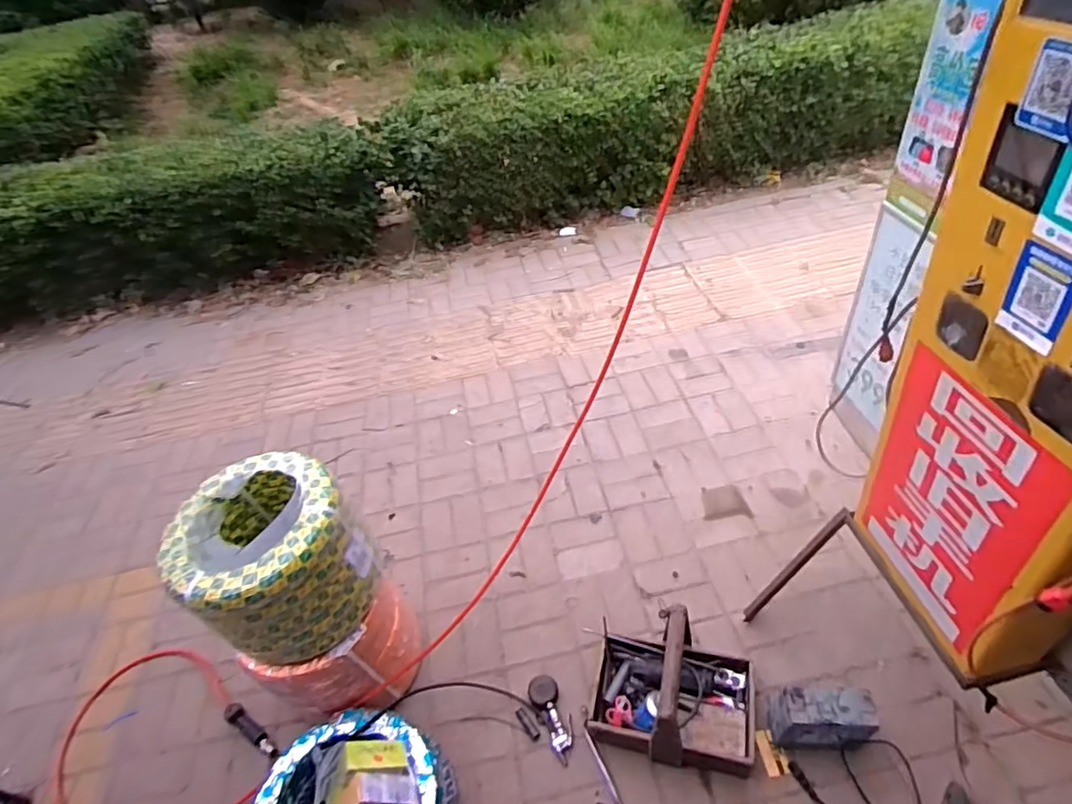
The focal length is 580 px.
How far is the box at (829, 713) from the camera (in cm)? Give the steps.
Edges: (766, 716), (878, 717)
True span ≈ 24.4 cm
Span in pixels = √((878 − 766)² + (717 − 716)²) = 112 px
Depth = focal length × true span / span in pixels = 580 × 24.4 / 112 = 126.4 cm
